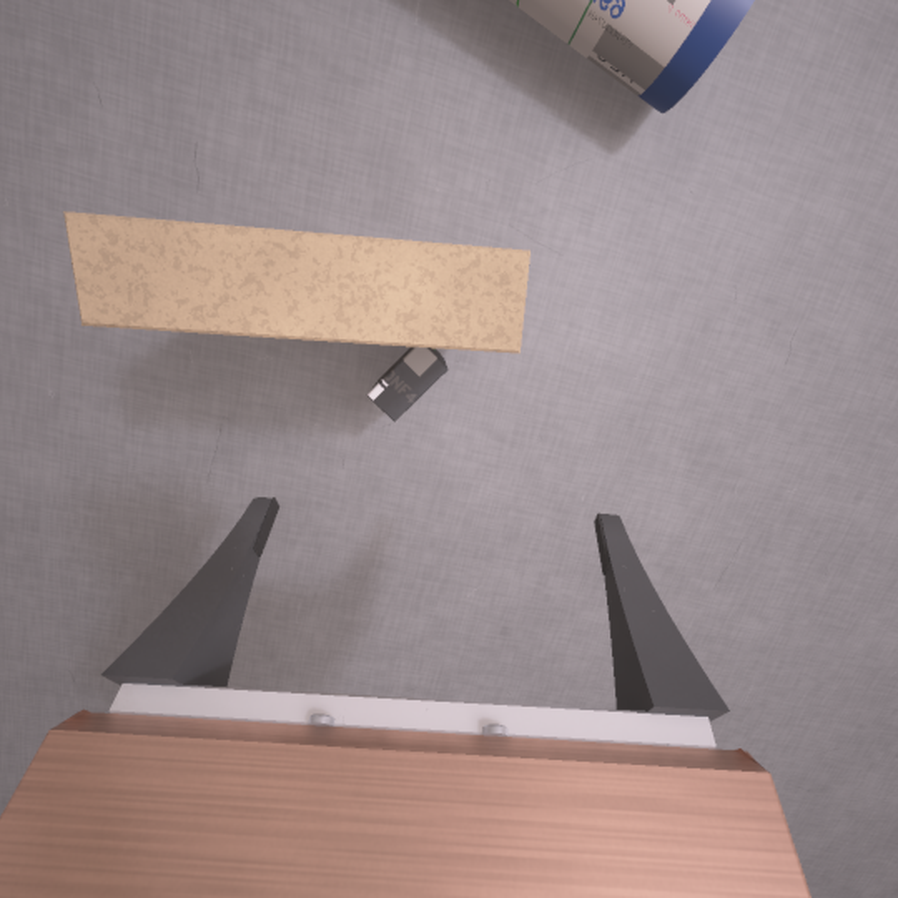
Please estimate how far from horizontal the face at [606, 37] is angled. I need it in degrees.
74

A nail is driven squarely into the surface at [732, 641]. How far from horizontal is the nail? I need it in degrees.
90

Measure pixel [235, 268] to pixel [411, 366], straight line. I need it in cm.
11

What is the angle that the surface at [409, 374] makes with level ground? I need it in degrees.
0

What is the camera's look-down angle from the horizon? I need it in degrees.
73

